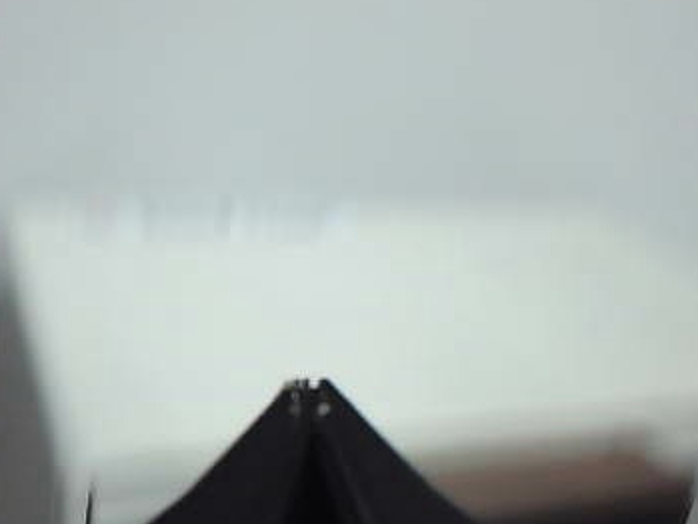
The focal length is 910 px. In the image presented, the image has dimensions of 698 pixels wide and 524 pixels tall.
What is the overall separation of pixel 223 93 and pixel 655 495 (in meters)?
0.52

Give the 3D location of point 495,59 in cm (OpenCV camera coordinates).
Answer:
(13.3, -18.5, 82.6)

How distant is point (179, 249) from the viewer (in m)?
0.42

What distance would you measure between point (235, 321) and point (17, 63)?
416mm

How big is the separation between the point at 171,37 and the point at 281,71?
98mm

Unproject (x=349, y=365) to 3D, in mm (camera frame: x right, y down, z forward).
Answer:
(0, 39, 348)

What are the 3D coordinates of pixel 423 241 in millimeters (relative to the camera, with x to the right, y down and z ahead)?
(39, -11, 486)

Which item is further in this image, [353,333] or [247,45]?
[247,45]

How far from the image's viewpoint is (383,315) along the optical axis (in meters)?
0.39

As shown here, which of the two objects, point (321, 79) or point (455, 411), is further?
point (321, 79)

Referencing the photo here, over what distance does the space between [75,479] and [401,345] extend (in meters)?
0.15

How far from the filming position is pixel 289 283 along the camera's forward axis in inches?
15.97

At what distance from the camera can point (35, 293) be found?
0.36 m

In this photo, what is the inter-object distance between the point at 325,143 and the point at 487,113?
159mm

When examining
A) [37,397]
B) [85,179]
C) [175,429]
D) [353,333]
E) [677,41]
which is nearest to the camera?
[175,429]

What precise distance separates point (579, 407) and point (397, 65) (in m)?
0.50

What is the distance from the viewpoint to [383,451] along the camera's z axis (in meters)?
0.11

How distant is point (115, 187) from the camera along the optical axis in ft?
2.47

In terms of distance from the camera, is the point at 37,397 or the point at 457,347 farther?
the point at 457,347

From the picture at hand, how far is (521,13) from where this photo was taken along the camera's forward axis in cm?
81.7

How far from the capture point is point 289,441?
109 mm

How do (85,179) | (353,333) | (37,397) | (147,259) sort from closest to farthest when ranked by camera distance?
1. (37,397)
2. (353,333)
3. (147,259)
4. (85,179)

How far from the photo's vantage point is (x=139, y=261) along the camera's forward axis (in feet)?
1.31
